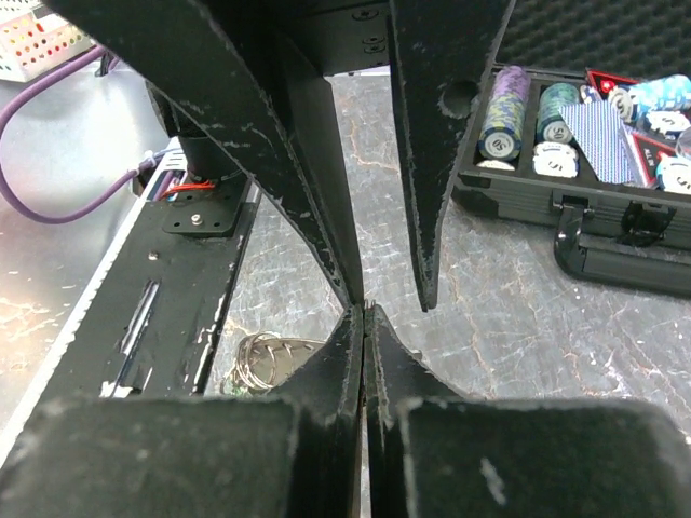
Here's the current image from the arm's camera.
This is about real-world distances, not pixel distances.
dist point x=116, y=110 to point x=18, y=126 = 12.3 centimeters
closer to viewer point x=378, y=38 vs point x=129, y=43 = Point x=129, y=43
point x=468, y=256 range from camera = 41.3 centimeters
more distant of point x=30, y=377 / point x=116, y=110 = Point x=116, y=110
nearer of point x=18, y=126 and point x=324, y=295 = Point x=324, y=295
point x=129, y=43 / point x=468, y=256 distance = 36.8 centimeters
